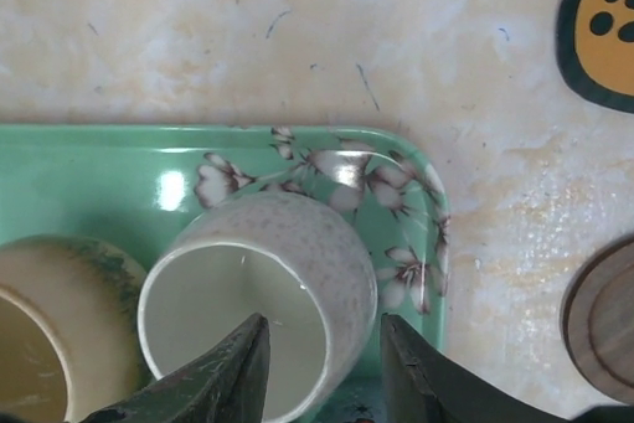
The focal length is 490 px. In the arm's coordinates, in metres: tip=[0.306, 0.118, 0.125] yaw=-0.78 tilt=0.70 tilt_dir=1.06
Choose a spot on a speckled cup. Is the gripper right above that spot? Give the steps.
Speckled cup: at (276, 254)
Going straight down, the gripper lands at: (344, 293)
Offset right in the picture ≈ -0.023 m
Offset up in the picture ≈ 0.016 m
Picture right, in the arm's axes = (cos(yaw), sin(yaw)) = (cos(-0.78), sin(-0.78)) = (0.711, -0.703)
Picture up, in the arm's axes = (-sin(yaw), cos(yaw)) = (0.703, 0.711)
Move = offset right × picture right + offset up × picture up = -0.023 × (0.711, -0.703) + 0.016 × (0.703, 0.711) = (-0.005, 0.028) m
New position = tip + move = (0.306, 0.118) + (-0.005, 0.028) = (0.301, 0.146) m
Length of the move = √((-0.005)² + 0.028²) = 0.028 m
Lined up (within 0.02 m)? 0.028 ≥ 0.02, so no
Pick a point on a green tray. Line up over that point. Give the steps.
Green tray: at (127, 186)
Going straight down, the gripper lands at: (344, 293)
Offset right in the picture ≈ -0.140 m
Offset up in the picture ≈ 0.032 m
Picture right, in the arm's axes = (cos(yaw), sin(yaw)) = (cos(-0.78), sin(-0.78)) = (0.711, -0.703)
Picture up, in the arm's axes = (-sin(yaw), cos(yaw)) = (0.703, 0.711)
Move = offset right × picture right + offset up × picture up = -0.140 × (0.711, -0.703) + 0.032 × (0.703, 0.711) = (-0.077, 0.121) m
New position = tip + move = (0.306, 0.118) + (-0.077, 0.121) = (0.229, 0.239) m
Length of the move = √((-0.077)² + 0.121²) = 0.143 m
Lined up to begin with (within 0.02 m)? 0.143 ≥ 0.02, so no
